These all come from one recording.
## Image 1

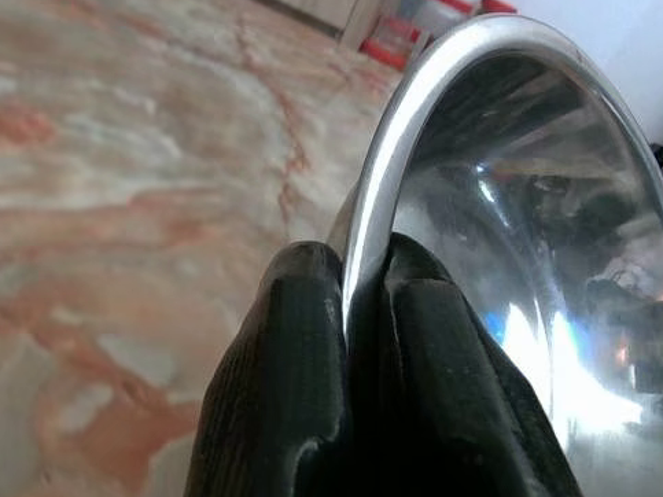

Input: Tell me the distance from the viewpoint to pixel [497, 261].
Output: 7.1 inches
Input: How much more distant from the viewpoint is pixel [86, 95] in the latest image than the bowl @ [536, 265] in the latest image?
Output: 8.2 inches
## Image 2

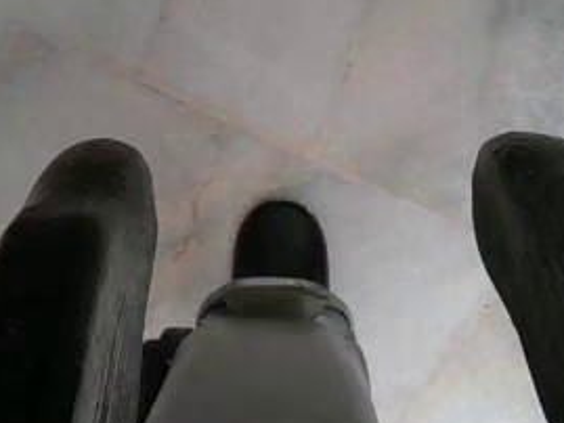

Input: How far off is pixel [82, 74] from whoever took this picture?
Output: 25.5 inches
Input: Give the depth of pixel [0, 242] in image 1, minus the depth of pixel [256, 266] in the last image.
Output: -14.8 inches
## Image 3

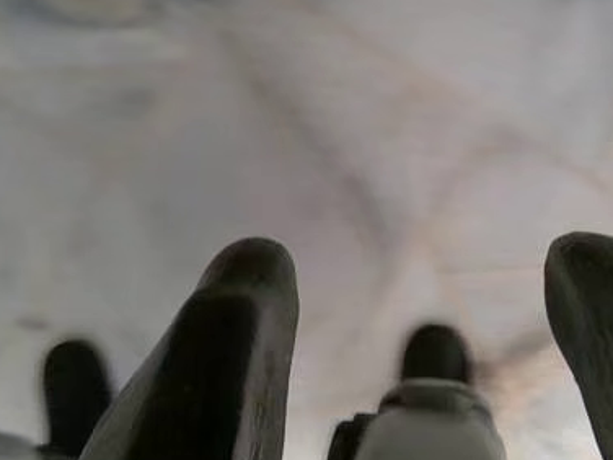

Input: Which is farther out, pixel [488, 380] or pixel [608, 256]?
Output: pixel [488, 380]
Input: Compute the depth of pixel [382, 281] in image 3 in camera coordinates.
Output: 25.9 inches
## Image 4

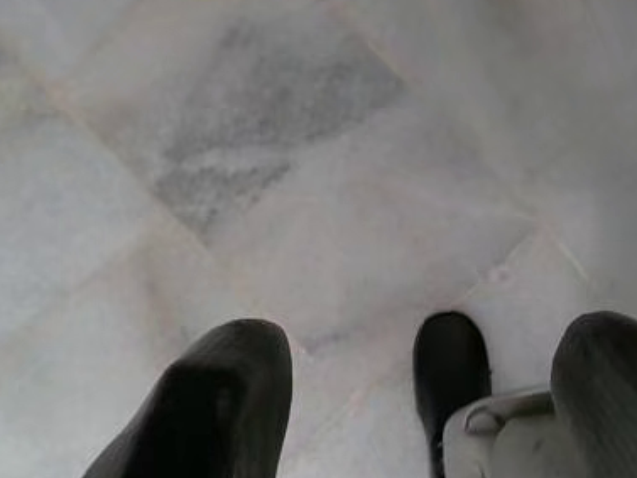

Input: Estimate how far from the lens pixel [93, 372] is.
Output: 27.4 inches
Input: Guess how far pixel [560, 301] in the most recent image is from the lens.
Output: 25.2 inches
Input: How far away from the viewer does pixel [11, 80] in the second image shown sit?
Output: 25.5 inches
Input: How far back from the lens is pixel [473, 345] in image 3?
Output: 25.2 inches
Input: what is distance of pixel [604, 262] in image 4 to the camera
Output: 25.1 inches
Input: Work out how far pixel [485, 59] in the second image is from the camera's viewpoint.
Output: 25.5 inches
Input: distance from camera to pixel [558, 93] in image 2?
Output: 25.6 inches
